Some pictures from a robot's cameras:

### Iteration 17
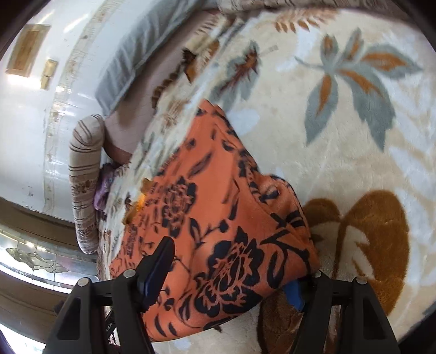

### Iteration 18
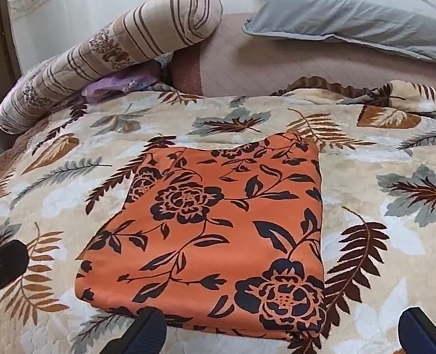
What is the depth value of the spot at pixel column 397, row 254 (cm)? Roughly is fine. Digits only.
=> 21
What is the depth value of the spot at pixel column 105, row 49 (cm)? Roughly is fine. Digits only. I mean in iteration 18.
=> 53
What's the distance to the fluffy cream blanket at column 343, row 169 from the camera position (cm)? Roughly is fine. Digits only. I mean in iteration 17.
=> 10
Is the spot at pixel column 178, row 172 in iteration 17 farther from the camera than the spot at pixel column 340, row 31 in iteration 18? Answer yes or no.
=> No
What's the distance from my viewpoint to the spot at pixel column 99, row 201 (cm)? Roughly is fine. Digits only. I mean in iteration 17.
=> 64
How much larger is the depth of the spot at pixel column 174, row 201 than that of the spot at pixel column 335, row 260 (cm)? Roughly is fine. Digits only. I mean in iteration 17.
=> 13
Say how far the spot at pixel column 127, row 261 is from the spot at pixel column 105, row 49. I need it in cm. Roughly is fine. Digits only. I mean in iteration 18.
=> 50
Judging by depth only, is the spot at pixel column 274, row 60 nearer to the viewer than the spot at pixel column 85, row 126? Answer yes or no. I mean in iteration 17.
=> Yes
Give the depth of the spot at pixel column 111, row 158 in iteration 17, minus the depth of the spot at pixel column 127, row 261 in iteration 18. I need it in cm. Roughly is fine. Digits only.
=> 48
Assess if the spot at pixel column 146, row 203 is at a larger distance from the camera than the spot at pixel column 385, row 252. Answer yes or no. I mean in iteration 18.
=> Yes
